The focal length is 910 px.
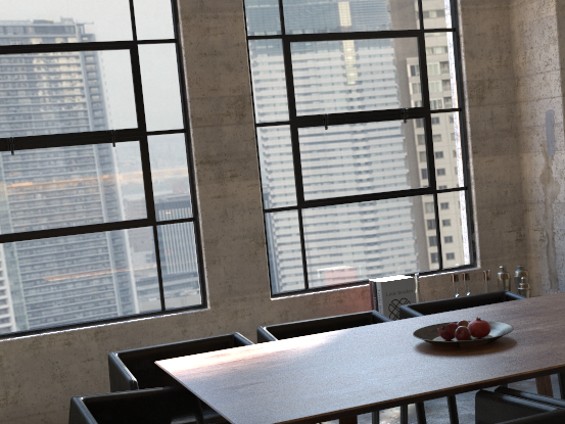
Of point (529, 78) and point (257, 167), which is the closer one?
point (257, 167)

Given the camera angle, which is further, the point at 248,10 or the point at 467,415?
the point at 248,10

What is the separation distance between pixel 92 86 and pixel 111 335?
169cm

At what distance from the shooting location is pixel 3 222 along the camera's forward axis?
19.6 feet

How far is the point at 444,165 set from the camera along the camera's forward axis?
7130mm

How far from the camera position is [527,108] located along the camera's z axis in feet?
23.4

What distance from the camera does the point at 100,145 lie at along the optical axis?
6178 mm

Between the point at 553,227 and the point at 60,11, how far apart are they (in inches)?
156

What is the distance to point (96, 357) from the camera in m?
6.12

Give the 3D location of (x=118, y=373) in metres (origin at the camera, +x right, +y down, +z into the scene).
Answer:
(-0.78, 0.77, 4.32)

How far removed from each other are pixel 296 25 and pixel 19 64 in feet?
6.52

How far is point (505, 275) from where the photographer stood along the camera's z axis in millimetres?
6726

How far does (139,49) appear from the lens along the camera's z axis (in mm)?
6261

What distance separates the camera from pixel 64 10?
6080 mm

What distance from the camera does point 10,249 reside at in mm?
5984

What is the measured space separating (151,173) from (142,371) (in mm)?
2040

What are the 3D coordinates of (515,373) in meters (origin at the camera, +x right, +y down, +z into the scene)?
(0.86, 0.60, 3.33)

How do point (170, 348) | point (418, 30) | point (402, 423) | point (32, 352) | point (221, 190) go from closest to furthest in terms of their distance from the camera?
point (170, 348) → point (402, 423) → point (32, 352) → point (221, 190) → point (418, 30)

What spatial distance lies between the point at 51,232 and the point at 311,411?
3440 millimetres

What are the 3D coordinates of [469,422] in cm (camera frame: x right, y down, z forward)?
(109, 123, 524)

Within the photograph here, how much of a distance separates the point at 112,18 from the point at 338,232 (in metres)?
2.24

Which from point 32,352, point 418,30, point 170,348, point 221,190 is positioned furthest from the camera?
point 418,30
